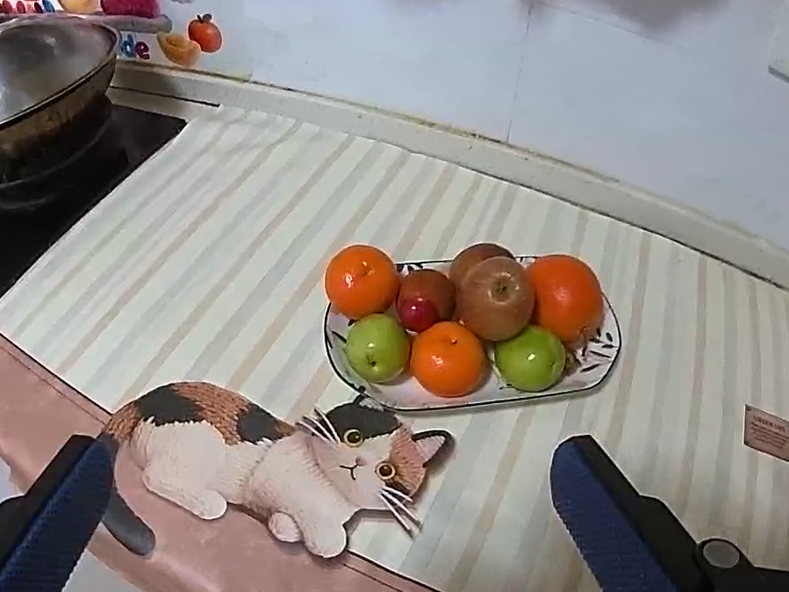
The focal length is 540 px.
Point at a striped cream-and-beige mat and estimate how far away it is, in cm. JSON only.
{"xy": [238, 249], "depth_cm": 57.7}
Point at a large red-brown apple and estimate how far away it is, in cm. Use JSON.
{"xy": [494, 299], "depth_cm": 39.3}
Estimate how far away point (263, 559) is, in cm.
36.2
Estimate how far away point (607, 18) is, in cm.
45.0
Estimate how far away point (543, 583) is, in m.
0.34
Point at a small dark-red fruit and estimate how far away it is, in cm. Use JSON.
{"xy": [424, 301], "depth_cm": 43.9}
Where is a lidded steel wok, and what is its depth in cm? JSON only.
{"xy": [18, 99], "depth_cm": 52.7}
